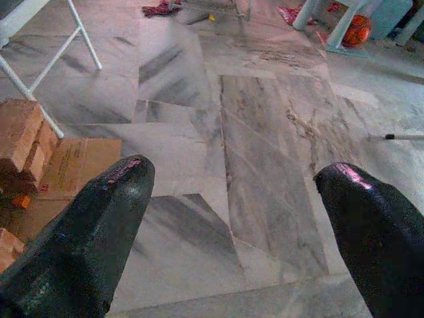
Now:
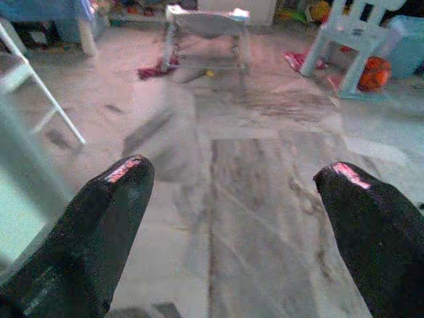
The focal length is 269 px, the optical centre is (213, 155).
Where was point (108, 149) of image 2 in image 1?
[125, 75]
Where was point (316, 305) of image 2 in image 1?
[309, 199]
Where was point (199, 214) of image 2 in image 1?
[213, 132]
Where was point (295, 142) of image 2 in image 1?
[290, 83]
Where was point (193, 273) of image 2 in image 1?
[213, 174]
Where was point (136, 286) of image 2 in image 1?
[166, 181]
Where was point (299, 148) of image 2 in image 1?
[294, 88]
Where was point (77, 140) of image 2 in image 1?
[95, 65]
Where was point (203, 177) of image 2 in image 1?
[214, 104]
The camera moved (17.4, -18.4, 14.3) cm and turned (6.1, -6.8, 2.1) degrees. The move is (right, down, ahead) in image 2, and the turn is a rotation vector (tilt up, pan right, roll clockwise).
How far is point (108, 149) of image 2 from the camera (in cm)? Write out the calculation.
Same point in image 1: (125, 75)
Lens distortion: small
Without the rotation = (125, 75) rotated by (-6.1, 6.8, -2.1) degrees = (159, 110)
Parallax in x = 159 - 108 = 51 px
Pixels from centre = 159 - 213 = -54 px
Depth = (focal length * move right - pixels from centre * move ahead) / parallax = (269 * 17.4 - (-54) * 14.3) / 51 = (4680.6 - (-772.2)) / 51 = 5452.8 / 51 = 106.9 cm
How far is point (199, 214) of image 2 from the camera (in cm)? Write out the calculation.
Same point in image 1: (213, 132)
Lens distortion: small
Without the rotation = (213, 132) rotated by (-6.1, 6.8, -2.1) degrees = (245, 160)
Parallax in y = 160 - 214 = -54 px
Pixels from centre = 160 - 155 = 5 px
Depth = (focal length * move down - pixels from centre * move ahead) / parallax = (269 * (-18.4) - 5 * 14.3) / (-54) = (-4949.6 - 71.5) / (-54) = -5021.1 / (-54) = 93.0 cm
